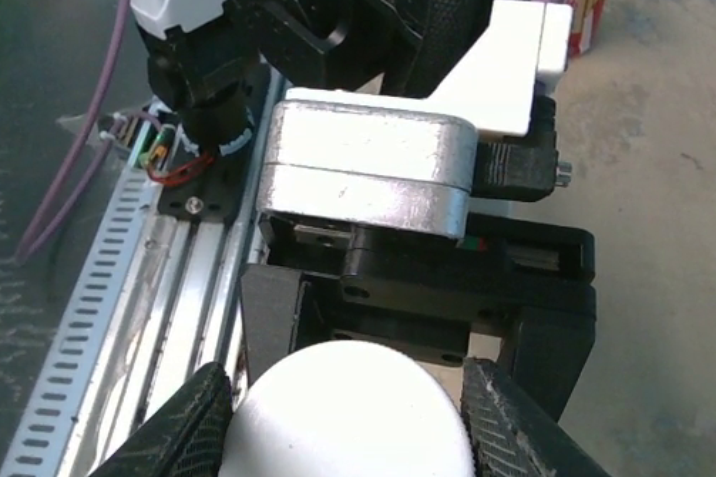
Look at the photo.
From the tips of the fingers, how far is it to the white cap at (348, 446) in inches? Return JSON. -> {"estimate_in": 0.6}
